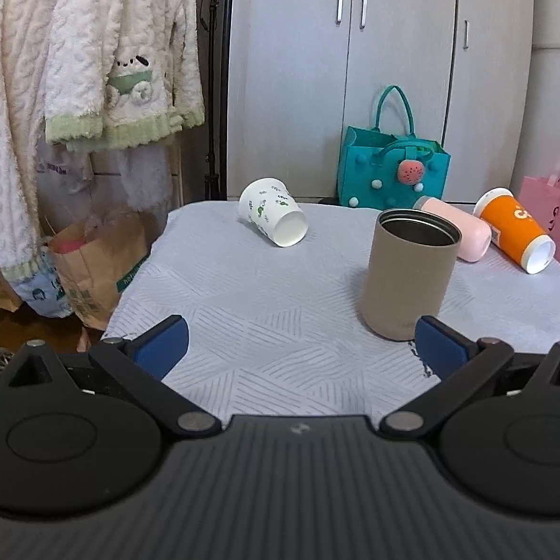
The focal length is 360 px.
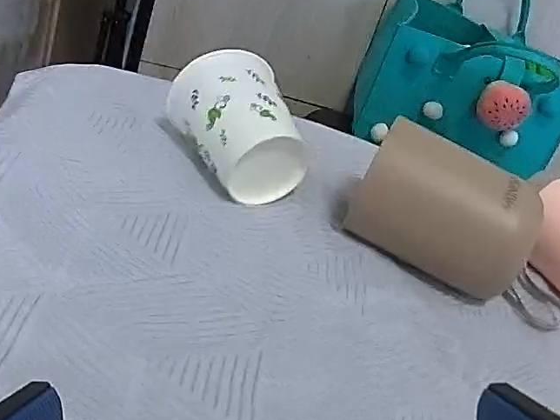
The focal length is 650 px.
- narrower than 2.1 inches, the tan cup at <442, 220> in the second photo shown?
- No.
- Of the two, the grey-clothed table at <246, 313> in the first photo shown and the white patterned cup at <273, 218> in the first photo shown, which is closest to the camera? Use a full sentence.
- From the camera's viewpoint, the closer of the grey-clothed table at <246, 313> in the first photo shown and the white patterned cup at <273, 218> in the first photo shown is the grey-clothed table.
